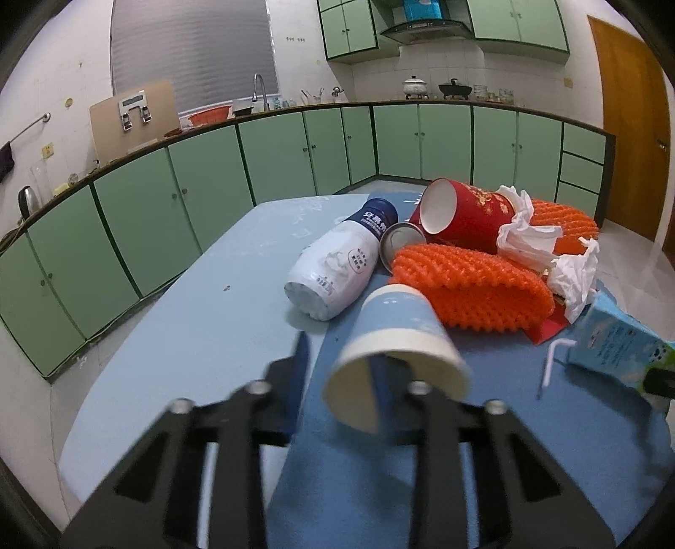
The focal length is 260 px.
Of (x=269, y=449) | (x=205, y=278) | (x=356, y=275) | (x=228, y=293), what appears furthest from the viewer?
(x=205, y=278)

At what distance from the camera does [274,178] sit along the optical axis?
1.56 meters

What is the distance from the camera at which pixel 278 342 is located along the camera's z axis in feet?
0.66

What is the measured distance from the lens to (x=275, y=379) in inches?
3.33

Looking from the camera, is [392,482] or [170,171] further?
[170,171]

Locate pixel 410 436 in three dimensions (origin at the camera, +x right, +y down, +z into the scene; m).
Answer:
(0.020, 0.046, 0.062)

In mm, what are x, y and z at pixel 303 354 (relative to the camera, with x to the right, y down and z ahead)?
(-15, 33, 104)

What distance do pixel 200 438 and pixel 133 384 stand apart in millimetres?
190

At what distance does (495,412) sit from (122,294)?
153.5 cm

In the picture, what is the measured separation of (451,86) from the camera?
62.70 inches

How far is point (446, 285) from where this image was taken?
157 mm

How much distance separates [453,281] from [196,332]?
9.02 inches

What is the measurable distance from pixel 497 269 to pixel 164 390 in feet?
0.89

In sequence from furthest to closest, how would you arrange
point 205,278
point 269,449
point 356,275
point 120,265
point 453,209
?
1. point 120,265
2. point 205,278
3. point 356,275
4. point 453,209
5. point 269,449

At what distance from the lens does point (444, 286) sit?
0.16 m

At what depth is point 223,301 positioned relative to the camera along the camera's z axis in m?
0.26

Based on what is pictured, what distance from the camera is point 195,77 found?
127.4 cm

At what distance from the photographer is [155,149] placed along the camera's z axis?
0.94 m

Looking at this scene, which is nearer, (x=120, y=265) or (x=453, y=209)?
(x=453, y=209)

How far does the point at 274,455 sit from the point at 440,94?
9.351ft

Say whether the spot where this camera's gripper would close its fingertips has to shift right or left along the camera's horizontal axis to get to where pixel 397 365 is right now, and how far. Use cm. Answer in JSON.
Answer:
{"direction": "right", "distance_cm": 2.2}

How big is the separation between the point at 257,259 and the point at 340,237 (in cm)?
13.5

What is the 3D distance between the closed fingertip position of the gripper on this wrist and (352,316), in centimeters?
8.7

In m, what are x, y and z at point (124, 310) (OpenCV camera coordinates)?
(-1.170, 0.184, 1.043)

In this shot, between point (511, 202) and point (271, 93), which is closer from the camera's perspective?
point (511, 202)

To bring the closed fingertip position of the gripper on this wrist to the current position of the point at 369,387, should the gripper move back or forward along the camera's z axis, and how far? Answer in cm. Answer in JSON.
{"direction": "back", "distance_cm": 2.8}

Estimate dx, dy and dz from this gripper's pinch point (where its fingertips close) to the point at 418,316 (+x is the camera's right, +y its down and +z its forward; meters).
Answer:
(0.040, -0.015, -0.007)
